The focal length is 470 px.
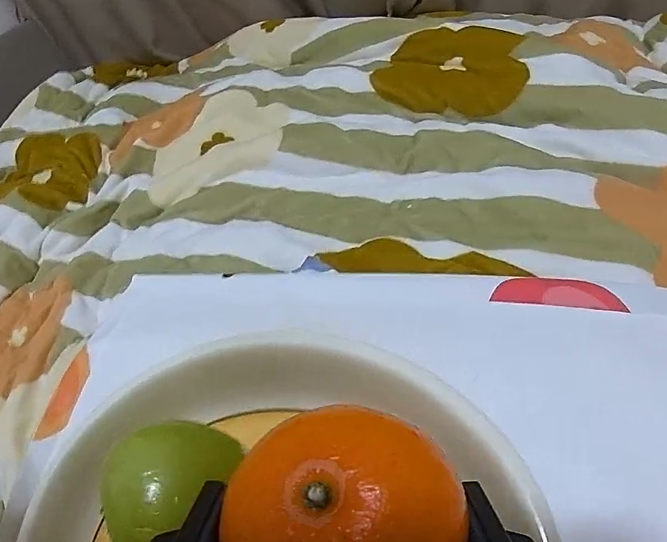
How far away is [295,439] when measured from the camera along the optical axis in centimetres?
9.2

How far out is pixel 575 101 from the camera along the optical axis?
1.766 feet

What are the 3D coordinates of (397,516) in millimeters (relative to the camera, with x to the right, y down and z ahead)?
(12, 45, 76)

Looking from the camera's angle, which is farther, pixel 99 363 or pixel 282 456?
pixel 99 363

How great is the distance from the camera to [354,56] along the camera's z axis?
82.9 centimetres

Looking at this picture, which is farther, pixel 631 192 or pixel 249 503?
pixel 631 192

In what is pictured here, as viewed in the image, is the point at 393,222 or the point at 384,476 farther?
the point at 393,222

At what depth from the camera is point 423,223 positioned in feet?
1.678

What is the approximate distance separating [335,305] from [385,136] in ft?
1.495

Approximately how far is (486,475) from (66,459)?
15.9 centimetres

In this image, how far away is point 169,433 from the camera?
12.7 centimetres

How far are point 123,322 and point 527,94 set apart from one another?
0.581m

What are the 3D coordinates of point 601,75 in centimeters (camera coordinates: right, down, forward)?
(37.3, -30.5, 54.4)

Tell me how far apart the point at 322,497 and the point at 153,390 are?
0.369 ft

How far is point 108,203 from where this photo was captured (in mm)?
714

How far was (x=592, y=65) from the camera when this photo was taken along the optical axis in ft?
1.817

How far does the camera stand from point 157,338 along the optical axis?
23.2 centimetres

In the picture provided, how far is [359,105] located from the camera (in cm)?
69.0

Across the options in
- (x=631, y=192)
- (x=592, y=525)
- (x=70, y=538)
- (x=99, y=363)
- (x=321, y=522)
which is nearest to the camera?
(x=321, y=522)

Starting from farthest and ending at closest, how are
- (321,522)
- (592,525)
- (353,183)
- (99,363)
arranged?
1. (353,183)
2. (99,363)
3. (592,525)
4. (321,522)

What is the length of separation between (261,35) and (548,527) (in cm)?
111.6

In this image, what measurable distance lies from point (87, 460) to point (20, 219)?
2.437 feet

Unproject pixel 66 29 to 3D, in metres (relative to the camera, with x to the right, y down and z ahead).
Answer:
(-0.798, -0.799, 1.118)
